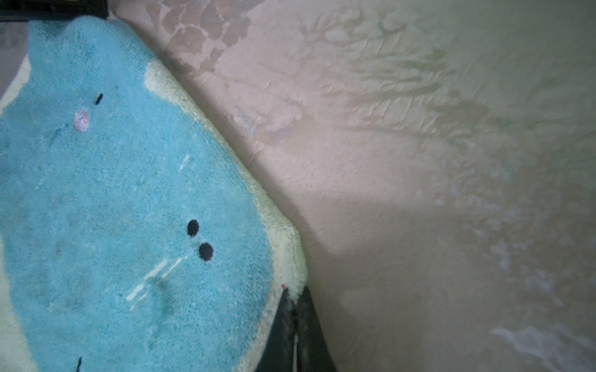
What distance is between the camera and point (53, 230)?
0.134 m

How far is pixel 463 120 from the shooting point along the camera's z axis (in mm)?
92

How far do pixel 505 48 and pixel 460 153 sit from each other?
0.047m

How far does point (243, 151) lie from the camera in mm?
116

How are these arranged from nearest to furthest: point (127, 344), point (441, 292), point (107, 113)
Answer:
point (441, 292) → point (127, 344) → point (107, 113)

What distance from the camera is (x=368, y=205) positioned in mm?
97

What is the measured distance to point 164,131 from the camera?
12.0cm

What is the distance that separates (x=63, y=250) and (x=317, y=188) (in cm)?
16.1

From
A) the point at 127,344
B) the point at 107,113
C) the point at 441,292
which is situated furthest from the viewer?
the point at 107,113

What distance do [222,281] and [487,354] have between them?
0.113 meters

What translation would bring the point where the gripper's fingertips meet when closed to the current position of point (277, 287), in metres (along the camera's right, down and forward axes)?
(-0.007, -0.006, 0.002)

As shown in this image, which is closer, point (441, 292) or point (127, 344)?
point (441, 292)

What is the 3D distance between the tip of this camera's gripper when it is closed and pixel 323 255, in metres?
0.024

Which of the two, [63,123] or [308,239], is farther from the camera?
[63,123]

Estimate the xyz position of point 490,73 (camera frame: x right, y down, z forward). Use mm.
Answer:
(85, -44, 91)

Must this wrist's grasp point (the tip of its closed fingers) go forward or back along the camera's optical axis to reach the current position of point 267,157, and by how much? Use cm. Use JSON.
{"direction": "forward", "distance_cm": 1.8}

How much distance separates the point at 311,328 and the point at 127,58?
6.70 inches

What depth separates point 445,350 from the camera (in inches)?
3.31

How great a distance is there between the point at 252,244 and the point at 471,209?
97mm

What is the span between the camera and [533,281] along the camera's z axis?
0.080 metres

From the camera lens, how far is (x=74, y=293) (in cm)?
12.4

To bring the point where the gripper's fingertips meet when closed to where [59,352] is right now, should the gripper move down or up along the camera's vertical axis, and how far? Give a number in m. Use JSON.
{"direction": "down", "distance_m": 0.041}

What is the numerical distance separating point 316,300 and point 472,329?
2.45 inches

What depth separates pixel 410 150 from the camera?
0.314 ft

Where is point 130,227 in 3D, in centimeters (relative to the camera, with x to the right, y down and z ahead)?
(-9.4, 2.4, 12.0)

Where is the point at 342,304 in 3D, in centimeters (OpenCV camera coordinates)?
(2.2, 5.2, 9.5)

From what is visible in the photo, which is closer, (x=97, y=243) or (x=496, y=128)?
(x=496, y=128)
